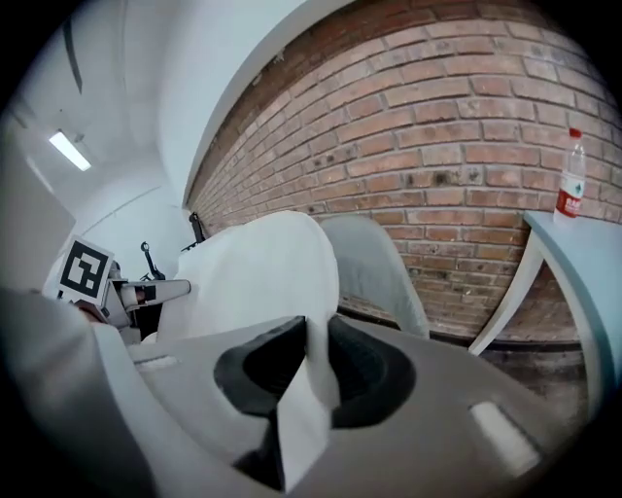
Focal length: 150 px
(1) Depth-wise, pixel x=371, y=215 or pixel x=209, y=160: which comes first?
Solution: Pixel x=371, y=215.
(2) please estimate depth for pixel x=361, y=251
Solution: 15.6 inches.
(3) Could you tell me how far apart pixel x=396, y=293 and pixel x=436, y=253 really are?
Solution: 10.2 inches.
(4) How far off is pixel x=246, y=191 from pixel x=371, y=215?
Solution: 32.2 inches.
